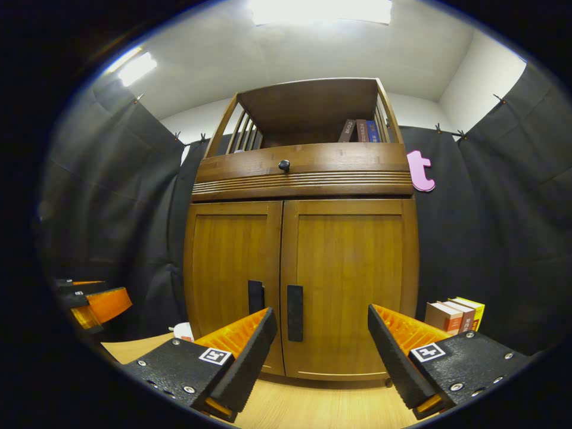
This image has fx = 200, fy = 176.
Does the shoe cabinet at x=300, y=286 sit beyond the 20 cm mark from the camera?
Yes.

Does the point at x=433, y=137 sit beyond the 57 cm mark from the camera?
Yes.

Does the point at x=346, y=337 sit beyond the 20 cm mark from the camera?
Yes.

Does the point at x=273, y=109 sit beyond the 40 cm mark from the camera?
Yes.

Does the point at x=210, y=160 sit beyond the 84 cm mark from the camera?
No.

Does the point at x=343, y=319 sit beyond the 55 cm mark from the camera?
No.

